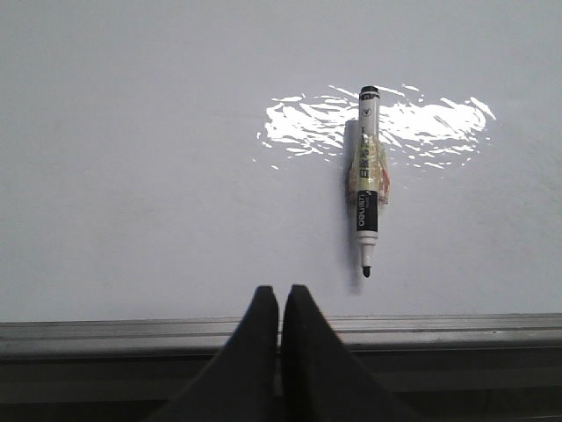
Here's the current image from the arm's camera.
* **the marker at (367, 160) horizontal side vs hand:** right
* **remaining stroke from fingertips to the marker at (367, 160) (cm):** 19.4
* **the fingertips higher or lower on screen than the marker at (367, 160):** lower
